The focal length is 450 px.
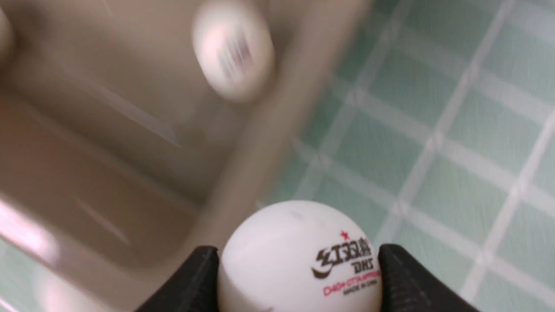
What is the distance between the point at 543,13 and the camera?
0.917 ft

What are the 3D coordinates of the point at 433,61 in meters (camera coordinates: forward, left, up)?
(0.288, -0.100, 0.060)

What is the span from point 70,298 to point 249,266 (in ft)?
0.795

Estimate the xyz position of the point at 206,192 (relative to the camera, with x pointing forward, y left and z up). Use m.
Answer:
(0.283, 0.045, -0.023)

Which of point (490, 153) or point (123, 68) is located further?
point (123, 68)

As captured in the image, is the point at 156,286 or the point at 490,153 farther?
the point at 490,153

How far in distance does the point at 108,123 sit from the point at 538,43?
278mm

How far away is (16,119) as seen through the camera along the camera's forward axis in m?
0.297

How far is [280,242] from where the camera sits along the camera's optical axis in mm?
96

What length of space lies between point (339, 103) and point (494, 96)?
0.094m

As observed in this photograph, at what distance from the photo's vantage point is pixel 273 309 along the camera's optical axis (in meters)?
0.089

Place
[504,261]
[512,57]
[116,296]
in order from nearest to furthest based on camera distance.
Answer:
[116,296] → [504,261] → [512,57]

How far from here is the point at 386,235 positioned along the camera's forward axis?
0.266 meters

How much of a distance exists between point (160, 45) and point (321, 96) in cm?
11.7

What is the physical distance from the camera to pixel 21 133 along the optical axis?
281 millimetres

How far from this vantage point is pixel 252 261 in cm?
9.5

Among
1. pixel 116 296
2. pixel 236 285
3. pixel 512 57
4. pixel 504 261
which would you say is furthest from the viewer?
pixel 512 57

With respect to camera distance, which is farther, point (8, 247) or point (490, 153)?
point (8, 247)

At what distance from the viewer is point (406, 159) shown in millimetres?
275

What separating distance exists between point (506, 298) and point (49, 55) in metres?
0.331

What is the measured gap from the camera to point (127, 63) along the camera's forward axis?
31.2cm

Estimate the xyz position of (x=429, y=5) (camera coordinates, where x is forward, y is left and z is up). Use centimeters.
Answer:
(29.7, -10.0, 9.9)

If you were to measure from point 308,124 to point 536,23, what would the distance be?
0.154 metres
